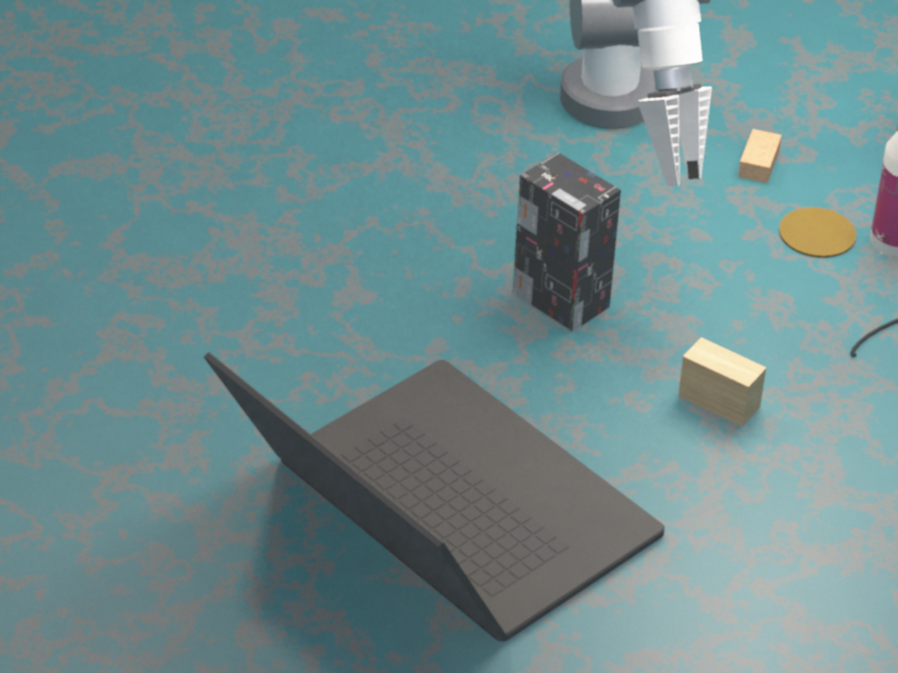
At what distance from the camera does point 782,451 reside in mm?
2943

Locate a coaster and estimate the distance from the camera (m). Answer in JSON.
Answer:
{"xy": [818, 232], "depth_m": 3.233}

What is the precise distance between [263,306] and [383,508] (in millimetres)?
563

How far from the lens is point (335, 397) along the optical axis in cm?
298.5

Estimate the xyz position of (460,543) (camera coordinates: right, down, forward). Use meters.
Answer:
(0.012, 0.219, 2.801)

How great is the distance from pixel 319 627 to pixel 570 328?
0.549m

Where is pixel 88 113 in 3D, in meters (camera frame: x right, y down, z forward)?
(-0.459, -0.284, 3.371)

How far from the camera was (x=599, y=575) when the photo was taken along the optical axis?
277.9cm

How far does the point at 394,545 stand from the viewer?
2.750m

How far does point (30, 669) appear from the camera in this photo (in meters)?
2.666

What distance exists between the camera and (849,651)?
272.1 cm

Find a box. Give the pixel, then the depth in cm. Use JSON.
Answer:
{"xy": [565, 240], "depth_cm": 301.3}

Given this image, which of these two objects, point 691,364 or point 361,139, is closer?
point 691,364

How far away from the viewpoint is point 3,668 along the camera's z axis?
266.5 cm

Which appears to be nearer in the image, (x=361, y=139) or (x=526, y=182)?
(x=526, y=182)

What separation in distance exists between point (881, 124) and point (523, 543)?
91.6cm

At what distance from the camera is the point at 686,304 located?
3128 mm

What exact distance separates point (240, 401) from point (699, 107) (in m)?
0.637

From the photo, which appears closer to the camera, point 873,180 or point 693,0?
point 693,0
